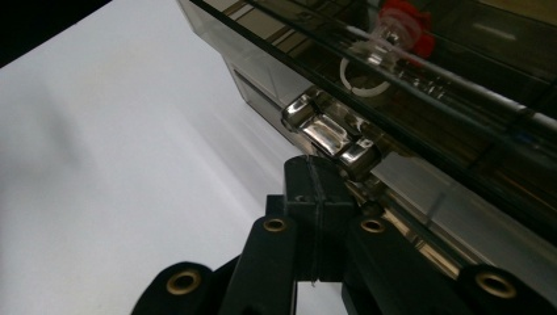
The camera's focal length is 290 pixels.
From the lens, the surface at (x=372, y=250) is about 0.061 m away.
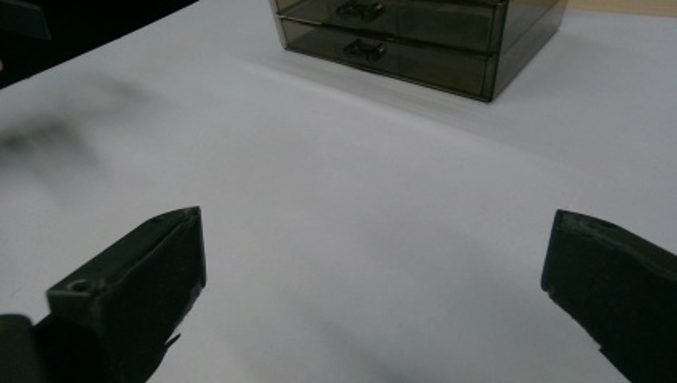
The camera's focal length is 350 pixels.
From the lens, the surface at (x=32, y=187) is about 0.287 m away.
